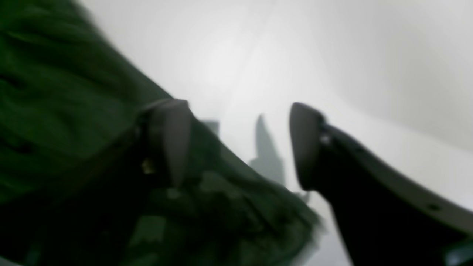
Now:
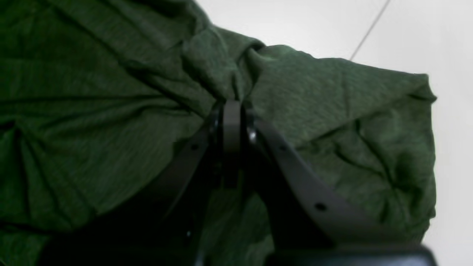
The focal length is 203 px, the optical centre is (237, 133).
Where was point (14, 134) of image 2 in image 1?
out of view
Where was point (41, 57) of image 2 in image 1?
out of view
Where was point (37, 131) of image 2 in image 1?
out of view
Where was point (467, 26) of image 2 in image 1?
[339, 35]
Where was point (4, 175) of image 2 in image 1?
out of view
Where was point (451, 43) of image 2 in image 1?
[324, 52]
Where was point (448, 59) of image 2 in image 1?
[321, 68]
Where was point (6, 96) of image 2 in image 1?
out of view
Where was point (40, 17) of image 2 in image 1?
out of view
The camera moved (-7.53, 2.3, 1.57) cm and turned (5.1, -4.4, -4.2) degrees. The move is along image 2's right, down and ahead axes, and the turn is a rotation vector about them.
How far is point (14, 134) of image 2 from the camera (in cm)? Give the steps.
Match in image 1: out of view, so can't triangulate
Estimated depth ≈ 13.5 cm
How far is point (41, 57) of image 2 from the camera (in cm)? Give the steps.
Match in image 1: out of view, so can't triangulate
Estimated depth ≈ 13.6 cm
